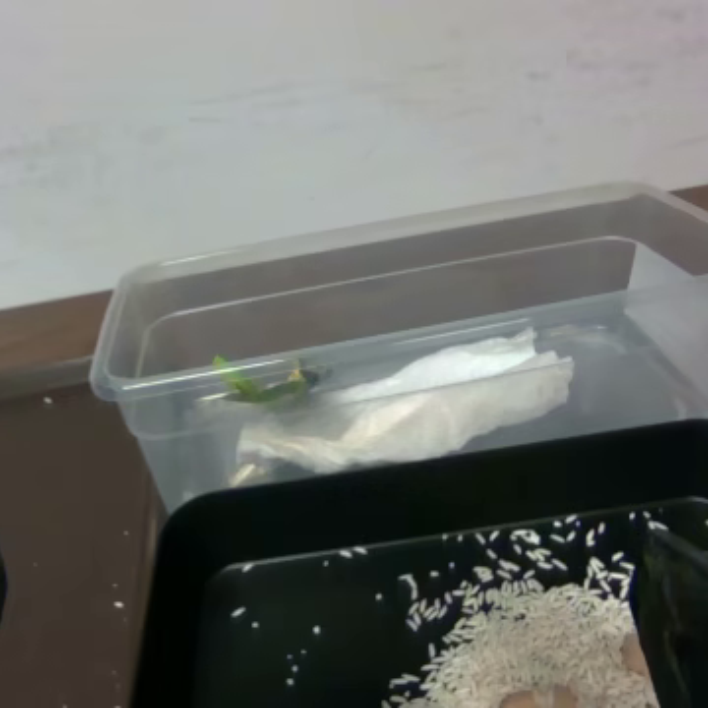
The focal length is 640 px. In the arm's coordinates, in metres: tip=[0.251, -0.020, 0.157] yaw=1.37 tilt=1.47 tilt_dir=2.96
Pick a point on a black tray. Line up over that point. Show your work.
Black tray: at (697, 471)
Spot straight below the gripper: below the image
Gap right in the image ≈ 0.156 m
Gap up in the image ≈ 0.165 m
Image right, in the arm's axes = (cos(yaw), sin(yaw)) = (cos(1.37), sin(1.37)) = (0.199, 0.980)
Image up, in the arm's axes = (-sin(yaw), cos(yaw)) = (-0.980, 0.199)
Move = gap right * image right + gap up * image up = 0.156 * (0.199, 0.980) + 0.165 * (-0.980, 0.199) = (-0.131, 0.186) m
Target = tip + move = (0.251, -0.020) + (-0.131, 0.186) = (0.120, 0.166) m
Distance to move = sqrt((-0.131)^2 + 0.186^2) = 0.228 m
Lined up already (within 0.02 m)? 0.228 >= 0.02, so no
